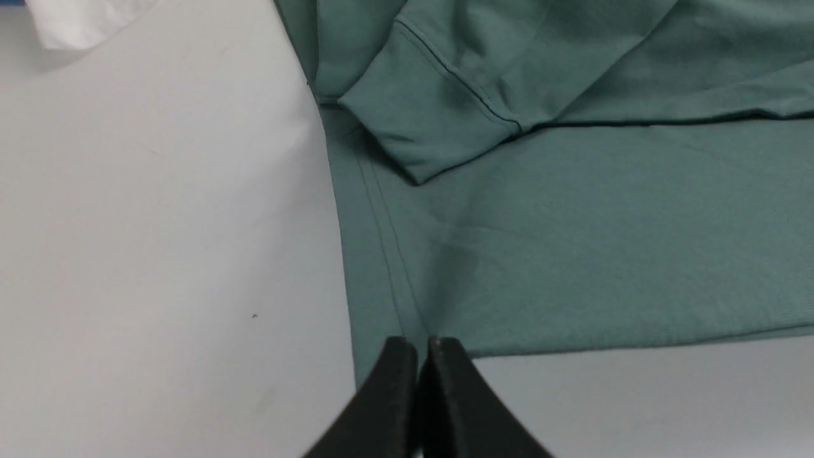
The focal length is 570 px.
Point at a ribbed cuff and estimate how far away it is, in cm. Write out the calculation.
Pixel: (434, 124)
Edge pixels: (369, 65), (471, 159)
Size in pixels = sqrt((471 - 369)^2 + (159 - 65)^2) = 139 px
Actual size ≈ 8.1 cm
Depth = focal length * actual size / size in pixels = 570 * 8.1 / 139 = 33.2 cm
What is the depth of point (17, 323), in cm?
39.0
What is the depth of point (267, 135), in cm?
34.6
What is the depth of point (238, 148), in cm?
35.1
